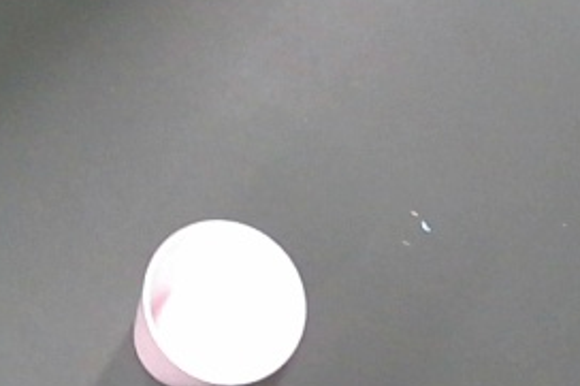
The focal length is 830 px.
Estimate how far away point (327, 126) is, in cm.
52.6
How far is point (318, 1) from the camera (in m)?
0.56
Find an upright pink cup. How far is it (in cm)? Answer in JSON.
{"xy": [224, 308], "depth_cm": 38.6}
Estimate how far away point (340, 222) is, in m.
0.51
